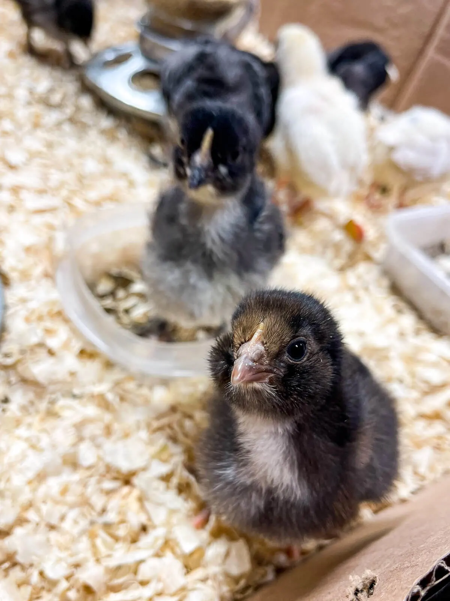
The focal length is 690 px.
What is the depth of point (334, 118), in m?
0.433
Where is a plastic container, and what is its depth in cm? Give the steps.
Position in the image: (86, 311)
Edge pixels: (79, 220), (161, 376)
Span in pixels = √((161 - 79)² + (376 - 220)²) = 176 px
Actual span ≈ 9.6 cm
Depth = focal length × actual span / span in pixels = 690 × 9.6 / 176 = 37.6 cm
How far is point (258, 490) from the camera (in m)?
0.278
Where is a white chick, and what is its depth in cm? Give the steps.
Position in the image: (315, 121)
Edge pixels: (293, 23), (331, 195)
Span in pixels = √((331 - 293)² + (195 - 23)²) = 176 px
Actual span ≈ 11.4 cm
Depth = focal length × actual span / span in pixels = 690 × 11.4 / 176 = 44.7 cm
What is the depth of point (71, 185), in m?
0.447
